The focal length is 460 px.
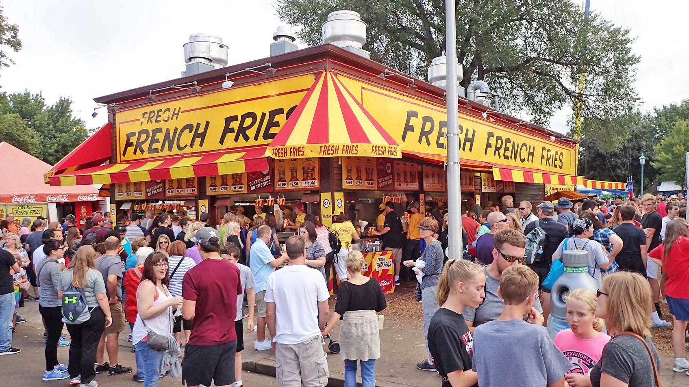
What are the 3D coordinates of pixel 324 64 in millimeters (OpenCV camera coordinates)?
(-409, -2648, 9391)

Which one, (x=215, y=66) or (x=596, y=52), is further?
(x=596, y=52)

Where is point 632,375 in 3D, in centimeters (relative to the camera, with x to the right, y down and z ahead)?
(142, 90, 225)

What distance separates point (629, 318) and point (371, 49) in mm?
22841

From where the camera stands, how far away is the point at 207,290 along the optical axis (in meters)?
4.11

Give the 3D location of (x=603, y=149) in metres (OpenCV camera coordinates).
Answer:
(14.57, -2.47, 25.67)

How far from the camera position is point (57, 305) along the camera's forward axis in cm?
595

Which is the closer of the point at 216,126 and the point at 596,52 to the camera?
the point at 216,126

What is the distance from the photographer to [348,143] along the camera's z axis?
326 inches

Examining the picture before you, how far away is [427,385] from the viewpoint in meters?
5.21

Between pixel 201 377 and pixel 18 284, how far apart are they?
5.90m

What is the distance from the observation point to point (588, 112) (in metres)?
24.3

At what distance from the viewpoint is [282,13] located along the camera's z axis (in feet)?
83.5

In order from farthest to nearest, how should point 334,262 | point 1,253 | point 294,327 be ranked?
point 334,262 → point 1,253 → point 294,327

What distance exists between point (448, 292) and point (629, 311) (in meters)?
1.00

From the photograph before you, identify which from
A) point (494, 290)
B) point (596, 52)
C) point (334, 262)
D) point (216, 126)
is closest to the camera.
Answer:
point (494, 290)

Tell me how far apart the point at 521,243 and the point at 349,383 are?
2211 mm

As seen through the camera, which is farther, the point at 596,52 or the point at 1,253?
the point at 596,52

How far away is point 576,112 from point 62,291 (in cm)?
2566

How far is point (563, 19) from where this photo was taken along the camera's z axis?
2153 centimetres

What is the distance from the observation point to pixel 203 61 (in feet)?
41.3

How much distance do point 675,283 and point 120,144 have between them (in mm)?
13481

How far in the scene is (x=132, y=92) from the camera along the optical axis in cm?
1291
